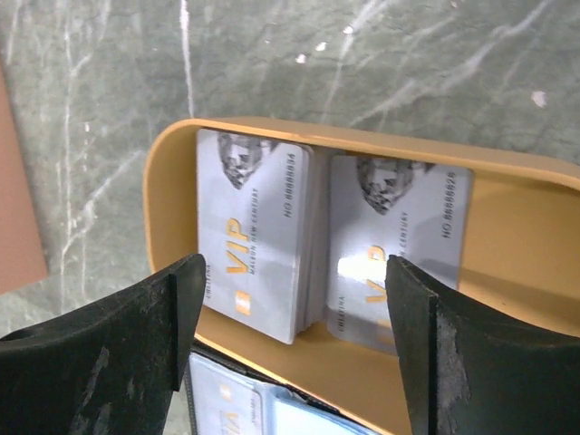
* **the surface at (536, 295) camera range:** 13cm
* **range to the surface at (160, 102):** 22cm
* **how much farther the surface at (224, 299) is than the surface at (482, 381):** 12cm
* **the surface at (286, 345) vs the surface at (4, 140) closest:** The surface at (286, 345)
